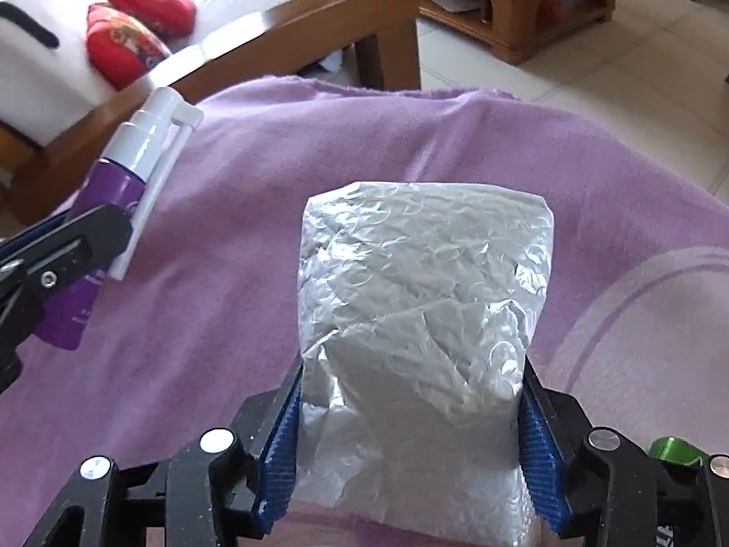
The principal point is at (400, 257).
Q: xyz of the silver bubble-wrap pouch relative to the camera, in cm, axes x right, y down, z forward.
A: (0.5, 0.7, 10.2)
